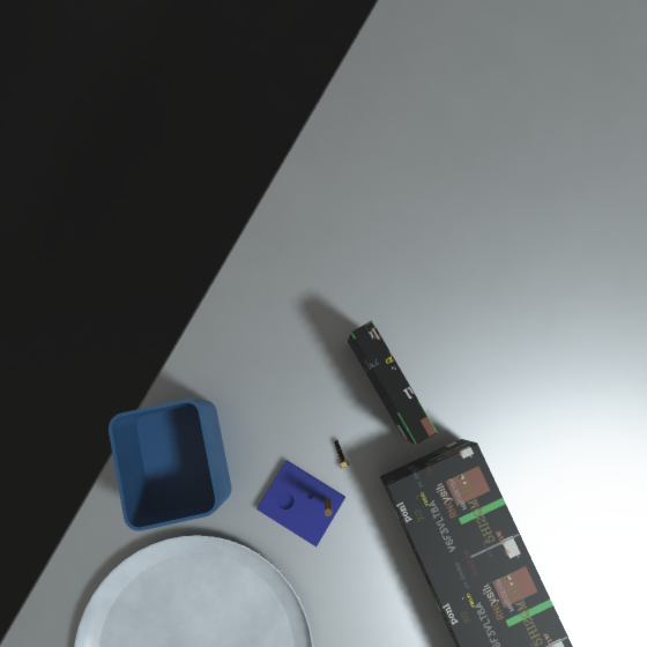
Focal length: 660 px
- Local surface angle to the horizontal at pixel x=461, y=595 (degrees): 0°
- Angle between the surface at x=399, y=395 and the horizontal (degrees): 0°
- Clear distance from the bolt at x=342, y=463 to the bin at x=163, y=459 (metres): 0.096 m
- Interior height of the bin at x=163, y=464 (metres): 0.069 m
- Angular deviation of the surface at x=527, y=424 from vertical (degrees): 90°
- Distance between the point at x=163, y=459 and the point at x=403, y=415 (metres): 0.221 m
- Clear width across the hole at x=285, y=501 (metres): 0.014 m
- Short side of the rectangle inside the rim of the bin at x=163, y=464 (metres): 0.069 m
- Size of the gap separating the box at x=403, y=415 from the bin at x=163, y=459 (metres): 0.132 m
